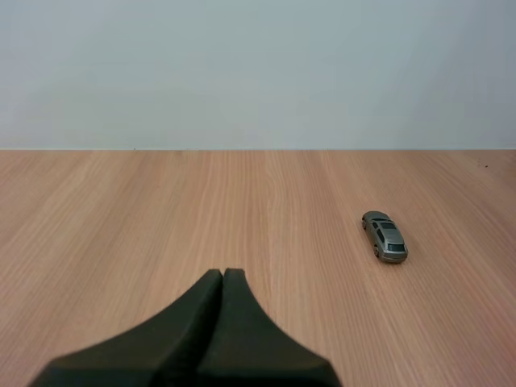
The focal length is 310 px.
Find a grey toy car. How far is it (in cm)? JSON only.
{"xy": [385, 238], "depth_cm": 29.1}
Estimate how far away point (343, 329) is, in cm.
23.8
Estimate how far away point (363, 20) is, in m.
0.387
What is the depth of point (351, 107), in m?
0.452
